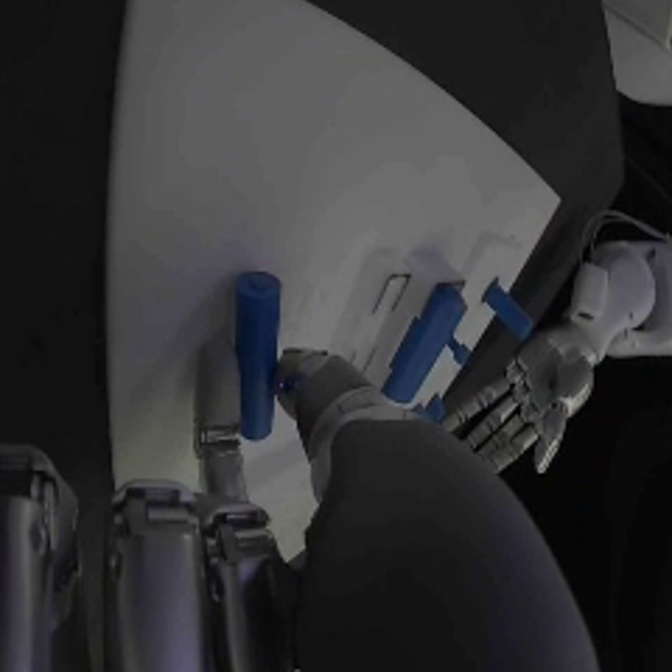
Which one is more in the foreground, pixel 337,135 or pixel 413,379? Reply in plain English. Pixel 337,135 is closer to the camera.
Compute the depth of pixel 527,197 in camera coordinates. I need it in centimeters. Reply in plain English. The camera is 28.0 cm from pixel 527,197.
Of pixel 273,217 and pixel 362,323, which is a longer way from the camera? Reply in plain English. Pixel 362,323, by depth.
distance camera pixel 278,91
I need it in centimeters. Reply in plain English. Pixel 278,91 sits about 10.0 cm away.
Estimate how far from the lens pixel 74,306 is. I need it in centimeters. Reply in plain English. About 8.8 cm from the camera.
